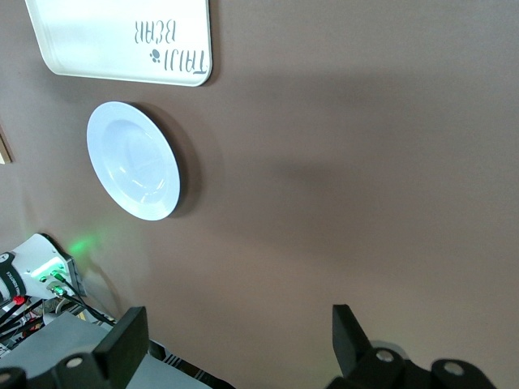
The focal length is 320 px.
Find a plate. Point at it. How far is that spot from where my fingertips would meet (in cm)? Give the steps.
Where the fingertips would meet: pixel (240, 309), depth ≈ 16.4 cm
Plate: pixel (134, 162), depth ≈ 58.1 cm
Forward = object depth - fingertip depth = 58.1 - 16.4 = 41.7 cm
Right of the fingertips ≈ -22.5 cm
Down from the fingertips ≈ -12.2 cm
Distance = sqrt(forward^2 + right^2 + down^2) = sqrt(41.7^2 + (-22.5)^2 + (-12.2)^2) = 48.9 cm
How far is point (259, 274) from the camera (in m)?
0.56
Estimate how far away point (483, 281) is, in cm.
37.6
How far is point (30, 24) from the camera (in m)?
0.57
